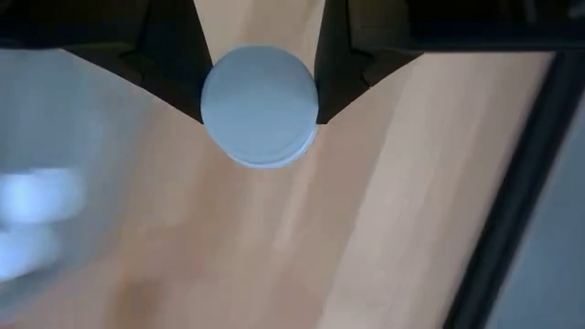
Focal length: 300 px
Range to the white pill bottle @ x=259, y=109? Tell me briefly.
About 9.2 centimeters from the camera.
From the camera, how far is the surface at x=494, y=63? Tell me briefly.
It's roughly 23.6 centimeters from the lens.
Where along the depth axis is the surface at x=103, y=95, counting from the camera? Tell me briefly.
Depth: 25.8 centimeters.
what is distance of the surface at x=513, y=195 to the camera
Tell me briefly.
Somewhere near 23.1 centimeters.
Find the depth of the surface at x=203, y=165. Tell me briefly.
Maybe 25.9 centimeters.
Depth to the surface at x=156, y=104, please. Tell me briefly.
Approximately 25.7 centimeters.
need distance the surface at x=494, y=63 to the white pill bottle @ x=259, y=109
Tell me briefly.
I get 23.5 centimeters.
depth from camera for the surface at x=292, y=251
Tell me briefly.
About 26.1 centimeters from the camera.
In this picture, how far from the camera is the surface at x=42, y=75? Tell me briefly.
26.0 centimeters.
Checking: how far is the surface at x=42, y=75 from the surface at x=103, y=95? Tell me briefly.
approx 5.9 centimeters
